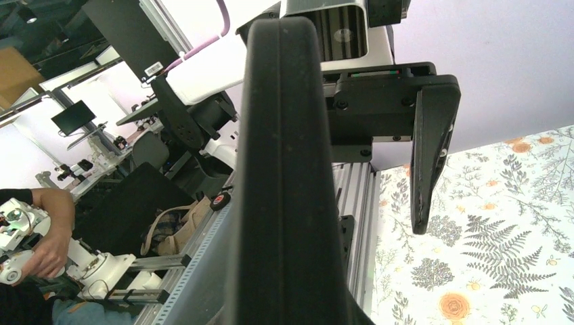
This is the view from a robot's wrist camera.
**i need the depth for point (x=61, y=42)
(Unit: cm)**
Roughly 425 centimeters.

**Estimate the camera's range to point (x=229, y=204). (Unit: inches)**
About 40 inches.

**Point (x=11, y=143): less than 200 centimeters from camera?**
Nope.

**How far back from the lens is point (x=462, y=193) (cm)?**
Looks like 55 centimeters.

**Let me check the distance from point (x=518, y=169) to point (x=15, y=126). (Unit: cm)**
Around 442 centimeters.

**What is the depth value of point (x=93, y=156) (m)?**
Roughly 3.23 meters from the viewpoint.

